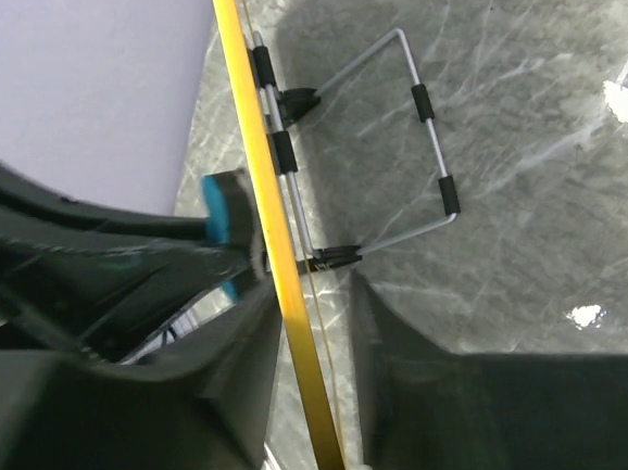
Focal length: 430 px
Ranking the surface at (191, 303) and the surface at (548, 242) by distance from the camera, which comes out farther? The surface at (548, 242) is the farther one.
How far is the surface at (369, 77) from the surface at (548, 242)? It comes to 19.0 cm.
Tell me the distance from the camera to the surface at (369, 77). About 34.5 cm.
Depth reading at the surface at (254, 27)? Maybe 46.8 cm.
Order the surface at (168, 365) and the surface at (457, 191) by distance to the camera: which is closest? the surface at (168, 365)
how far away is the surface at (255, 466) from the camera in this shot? About 10.2 cm from the camera.
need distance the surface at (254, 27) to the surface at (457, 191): About 31.4 cm.
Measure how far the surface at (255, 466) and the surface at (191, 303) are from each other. approx 12.1 cm
